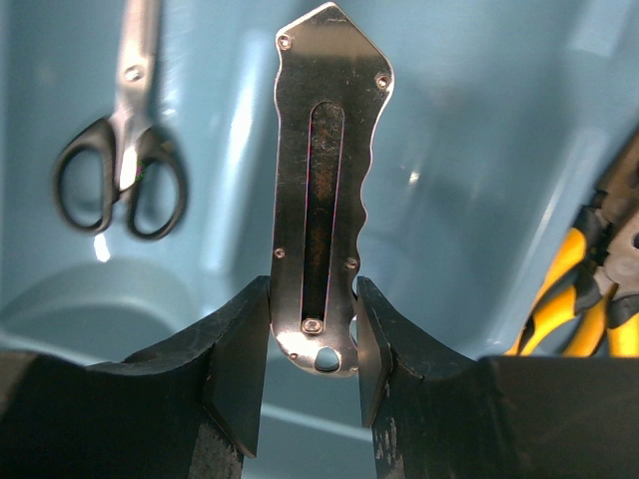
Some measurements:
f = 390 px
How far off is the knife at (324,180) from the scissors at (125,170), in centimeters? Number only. 13.8
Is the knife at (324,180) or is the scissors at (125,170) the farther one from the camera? scissors
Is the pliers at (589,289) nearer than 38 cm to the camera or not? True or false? true
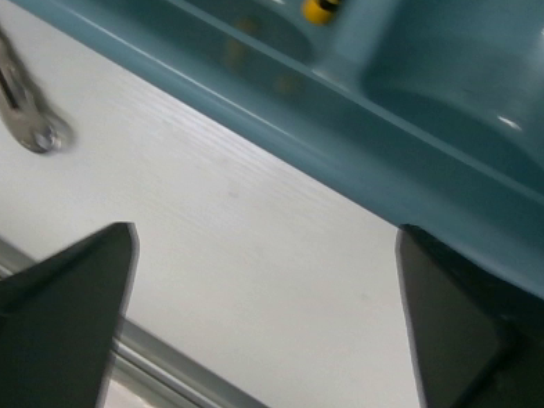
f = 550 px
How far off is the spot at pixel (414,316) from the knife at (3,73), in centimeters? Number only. 33.3
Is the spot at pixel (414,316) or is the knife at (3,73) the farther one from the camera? knife at (3,73)
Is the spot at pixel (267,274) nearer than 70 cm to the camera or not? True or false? true
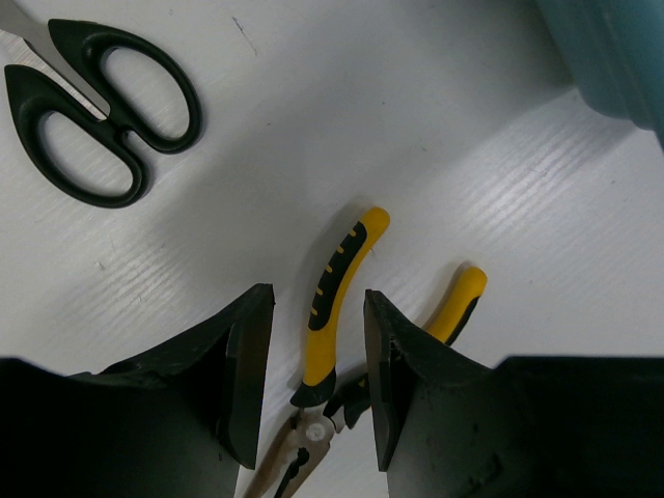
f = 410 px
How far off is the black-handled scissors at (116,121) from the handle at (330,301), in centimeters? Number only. 10.8
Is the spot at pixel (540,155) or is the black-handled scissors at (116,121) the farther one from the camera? spot at pixel (540,155)
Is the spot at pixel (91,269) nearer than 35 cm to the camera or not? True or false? true
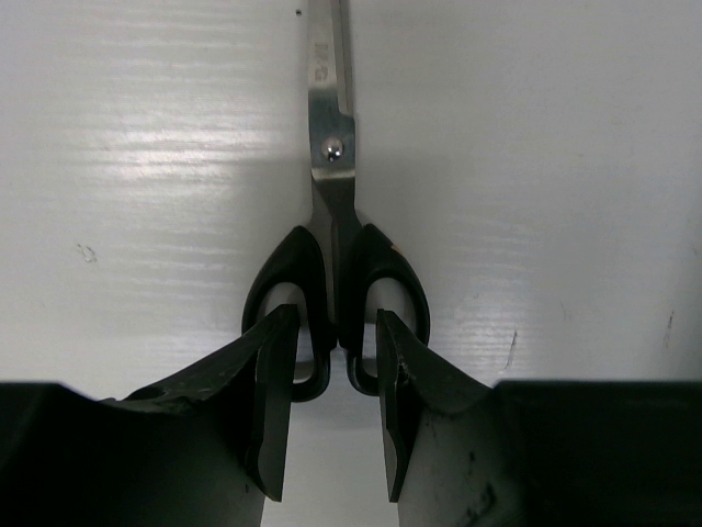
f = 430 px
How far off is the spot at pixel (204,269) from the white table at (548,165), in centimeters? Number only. 12.0
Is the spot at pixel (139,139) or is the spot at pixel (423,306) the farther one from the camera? spot at pixel (423,306)
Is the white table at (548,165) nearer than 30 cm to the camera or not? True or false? true
